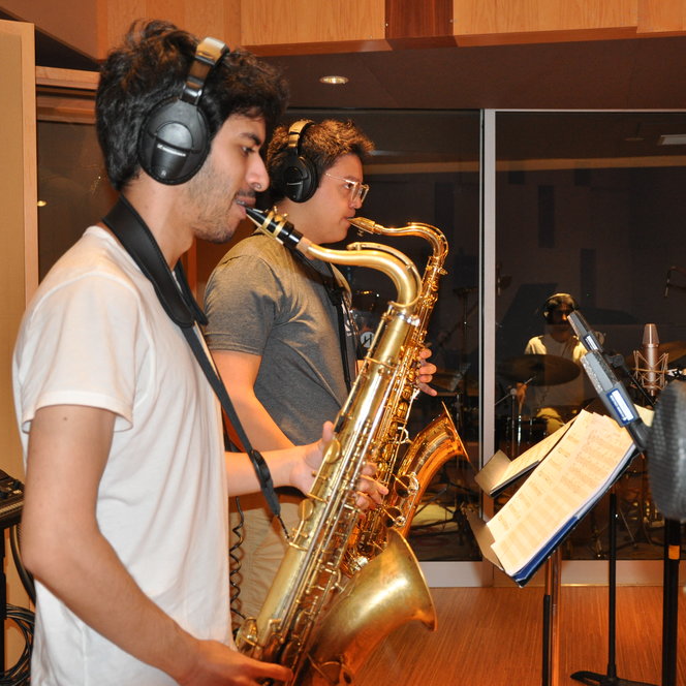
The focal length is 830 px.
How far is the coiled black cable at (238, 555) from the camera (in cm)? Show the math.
Edge pixels: (237, 497), (235, 629)
True size across the view ≈ 38.3 cm
Apparent size = sqrt((237 - 235)^2 + (629 - 497)^2) = 132 px
Depth = focal length * true size / apparent size = 830 * 38.3 / 132 = 240.8 cm
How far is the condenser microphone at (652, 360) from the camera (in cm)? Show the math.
Edge pixels: (651, 323), (651, 396)
True size across the view ≈ 24.8 cm
Apparent size = 396 - 323 = 73 px
Depth = focal length * true size / apparent size = 830 * 24.8 / 73 = 282.0 cm
